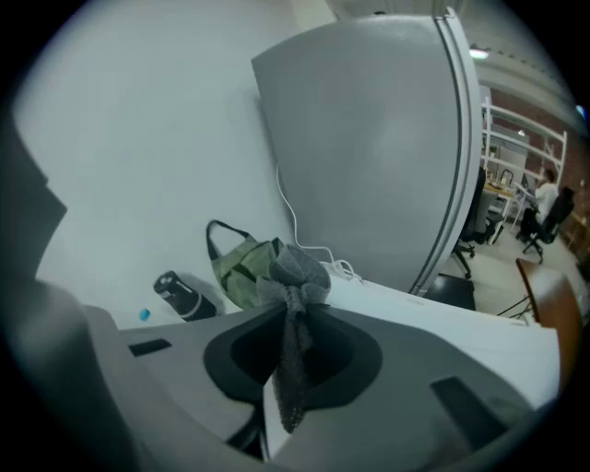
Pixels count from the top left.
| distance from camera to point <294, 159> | 41.1 centimeters |
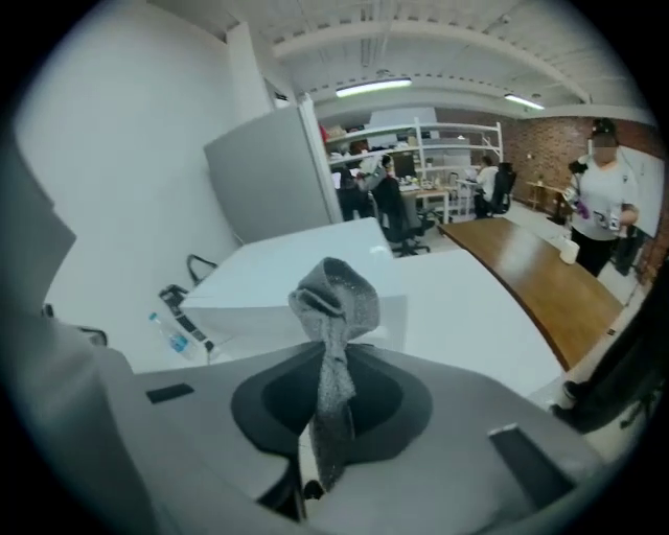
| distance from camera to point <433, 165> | 257.7 centimeters |
